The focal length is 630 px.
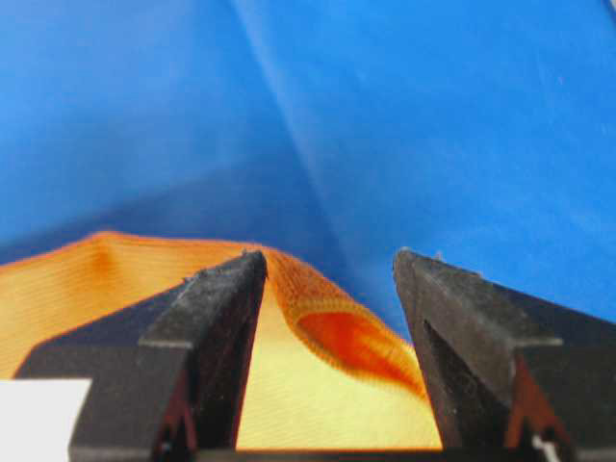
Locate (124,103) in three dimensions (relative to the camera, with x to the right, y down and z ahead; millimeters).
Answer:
(-75, -57, 261)

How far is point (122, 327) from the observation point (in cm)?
9.3

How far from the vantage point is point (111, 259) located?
0.792ft

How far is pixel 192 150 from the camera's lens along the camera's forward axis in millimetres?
260

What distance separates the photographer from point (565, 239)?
0.894 ft

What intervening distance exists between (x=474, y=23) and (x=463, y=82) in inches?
1.22

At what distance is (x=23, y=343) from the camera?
22.8 centimetres

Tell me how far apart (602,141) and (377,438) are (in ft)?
0.55

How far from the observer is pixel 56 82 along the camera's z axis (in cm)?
25.9

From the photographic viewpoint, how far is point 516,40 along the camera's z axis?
0.29 metres

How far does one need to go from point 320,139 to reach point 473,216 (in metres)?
0.07

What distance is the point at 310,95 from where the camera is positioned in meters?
0.27

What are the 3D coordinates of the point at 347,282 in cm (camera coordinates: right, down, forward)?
(1.8, 1.7, 25.6)

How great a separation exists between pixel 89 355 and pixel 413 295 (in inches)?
3.04

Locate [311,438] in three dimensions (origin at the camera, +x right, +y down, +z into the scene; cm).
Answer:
(0.3, 7.7, 24.2)

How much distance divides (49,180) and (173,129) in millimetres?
53

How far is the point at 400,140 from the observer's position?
0.895 ft

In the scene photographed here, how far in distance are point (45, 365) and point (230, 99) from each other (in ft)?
0.66
